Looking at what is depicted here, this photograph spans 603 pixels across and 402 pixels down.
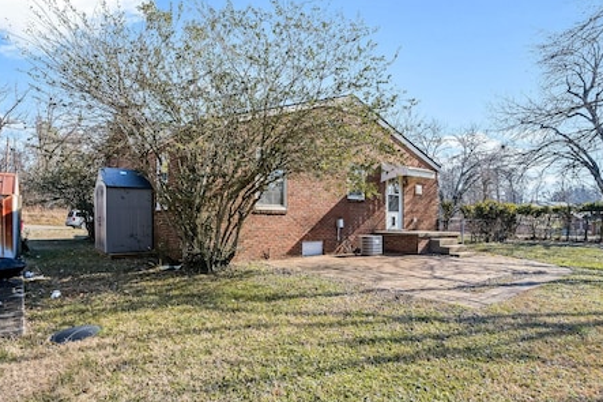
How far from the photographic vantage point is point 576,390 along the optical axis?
11.1 ft

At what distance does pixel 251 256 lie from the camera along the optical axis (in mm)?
10587

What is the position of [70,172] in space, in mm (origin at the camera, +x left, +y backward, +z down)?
(6478, -10961, -788)

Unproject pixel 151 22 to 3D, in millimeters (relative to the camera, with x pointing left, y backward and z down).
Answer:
(2536, -6785, -2993)

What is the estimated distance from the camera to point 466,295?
674 centimetres

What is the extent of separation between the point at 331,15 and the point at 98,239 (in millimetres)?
10716

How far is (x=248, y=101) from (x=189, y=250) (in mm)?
3505

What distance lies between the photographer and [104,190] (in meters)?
12.0

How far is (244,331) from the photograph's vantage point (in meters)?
4.75

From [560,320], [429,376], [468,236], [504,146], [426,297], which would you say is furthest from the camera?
[468,236]

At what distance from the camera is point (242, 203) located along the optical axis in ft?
28.0

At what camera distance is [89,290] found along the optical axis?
709cm

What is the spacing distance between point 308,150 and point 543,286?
5057 millimetres

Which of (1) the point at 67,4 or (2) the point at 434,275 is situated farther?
(2) the point at 434,275

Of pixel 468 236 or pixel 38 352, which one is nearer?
pixel 38 352

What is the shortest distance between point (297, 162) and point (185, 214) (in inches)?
101

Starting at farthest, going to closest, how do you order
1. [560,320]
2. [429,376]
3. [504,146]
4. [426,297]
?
[504,146] → [426,297] → [560,320] → [429,376]

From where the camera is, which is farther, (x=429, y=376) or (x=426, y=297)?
(x=426, y=297)

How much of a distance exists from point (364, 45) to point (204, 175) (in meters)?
3.71

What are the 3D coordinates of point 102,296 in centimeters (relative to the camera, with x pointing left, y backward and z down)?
(341, -662, 163)

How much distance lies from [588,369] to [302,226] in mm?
8465

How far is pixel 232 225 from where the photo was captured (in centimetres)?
930

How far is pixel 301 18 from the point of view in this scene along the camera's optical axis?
7051 millimetres
